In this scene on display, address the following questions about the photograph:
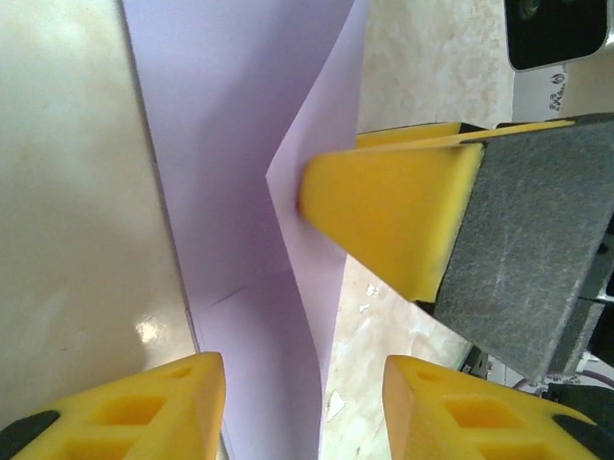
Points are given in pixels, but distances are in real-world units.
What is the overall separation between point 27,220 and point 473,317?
0.090m

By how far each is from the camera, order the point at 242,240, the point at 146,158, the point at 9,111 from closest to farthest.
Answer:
1. the point at 9,111
2. the point at 146,158
3. the point at 242,240

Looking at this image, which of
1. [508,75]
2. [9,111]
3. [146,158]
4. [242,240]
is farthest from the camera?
[508,75]

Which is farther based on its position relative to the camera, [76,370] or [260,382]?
[260,382]

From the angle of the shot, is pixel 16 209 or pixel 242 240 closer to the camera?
pixel 16 209

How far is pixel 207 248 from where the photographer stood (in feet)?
0.358

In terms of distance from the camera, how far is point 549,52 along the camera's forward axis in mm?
131

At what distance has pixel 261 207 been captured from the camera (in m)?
0.126

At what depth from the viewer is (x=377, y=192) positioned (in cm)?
8.3

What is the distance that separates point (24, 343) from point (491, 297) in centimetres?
9.3

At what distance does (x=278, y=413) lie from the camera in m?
0.142

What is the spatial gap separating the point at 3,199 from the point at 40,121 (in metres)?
0.016

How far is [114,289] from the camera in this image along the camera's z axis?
0.088 m

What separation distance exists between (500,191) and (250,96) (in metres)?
0.076

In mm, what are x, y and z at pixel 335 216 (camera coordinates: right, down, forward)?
(7, -3, 90)

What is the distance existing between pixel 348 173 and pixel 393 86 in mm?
135

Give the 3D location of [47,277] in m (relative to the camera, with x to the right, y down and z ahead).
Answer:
(-0.051, 0.009, 0.076)

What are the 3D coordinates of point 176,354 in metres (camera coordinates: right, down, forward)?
(-0.035, 0.033, 0.103)

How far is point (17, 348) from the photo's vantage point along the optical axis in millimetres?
73

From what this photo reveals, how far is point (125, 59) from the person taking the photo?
85 millimetres

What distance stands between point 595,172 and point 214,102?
90 mm

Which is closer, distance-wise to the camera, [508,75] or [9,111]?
[9,111]

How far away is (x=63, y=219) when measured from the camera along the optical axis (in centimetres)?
7.8
